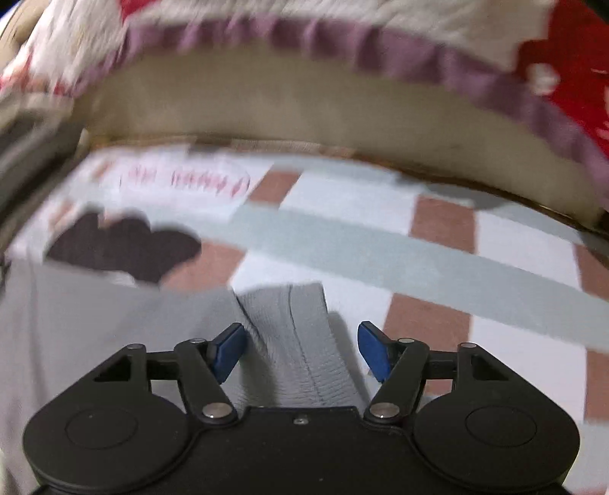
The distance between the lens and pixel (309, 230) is twenty-five centimetres.
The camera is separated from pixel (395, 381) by seven centimetres.
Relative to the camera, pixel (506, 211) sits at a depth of twenty-four centimetres.
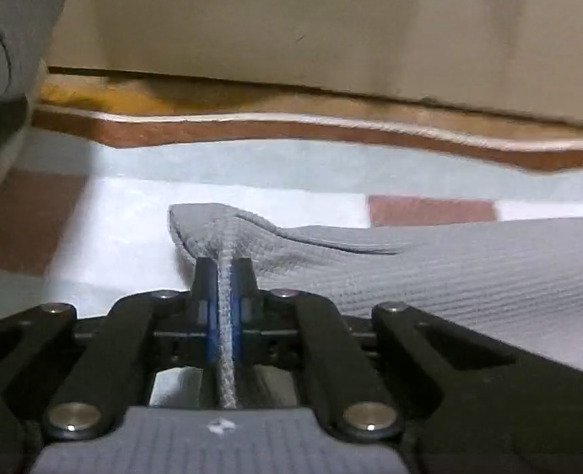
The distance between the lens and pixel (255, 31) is twenty-eight centimetres.
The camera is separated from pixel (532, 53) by twenty-eight centimetres.
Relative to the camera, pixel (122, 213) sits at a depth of twenty-three centimetres.
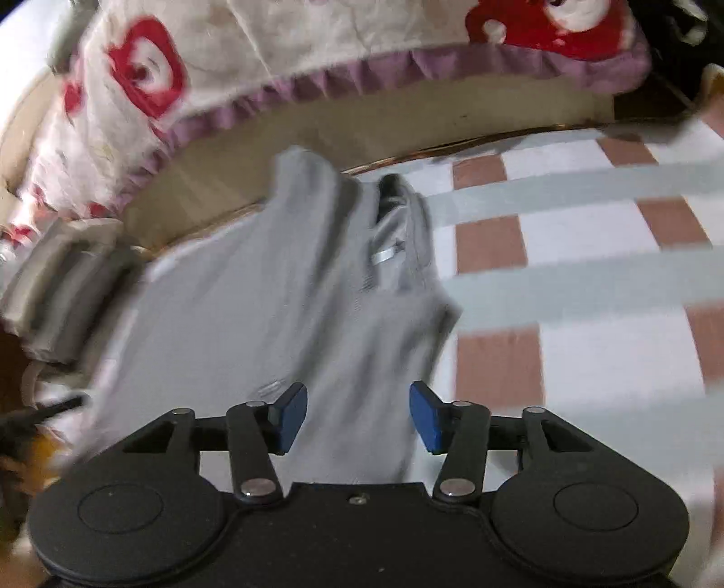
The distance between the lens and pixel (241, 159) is fifty-one centimetres.
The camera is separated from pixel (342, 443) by twenty-three centimetres.
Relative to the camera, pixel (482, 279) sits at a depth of twenty-six centimetres.
